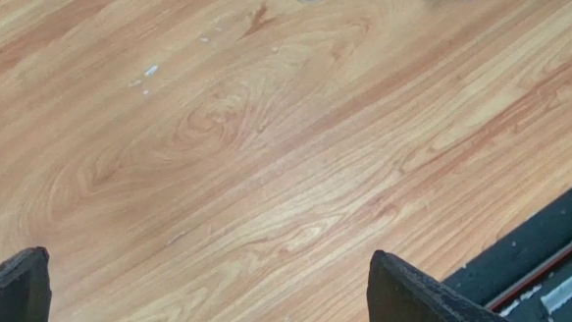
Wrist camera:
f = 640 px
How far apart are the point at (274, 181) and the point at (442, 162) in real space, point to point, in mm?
112 millimetres
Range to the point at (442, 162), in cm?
42.7 centimetres
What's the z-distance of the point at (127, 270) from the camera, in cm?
37.3 centimetres
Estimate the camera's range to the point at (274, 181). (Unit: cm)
39.9 centimetres
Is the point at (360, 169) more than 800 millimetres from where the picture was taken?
No
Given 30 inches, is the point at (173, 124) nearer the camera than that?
Yes
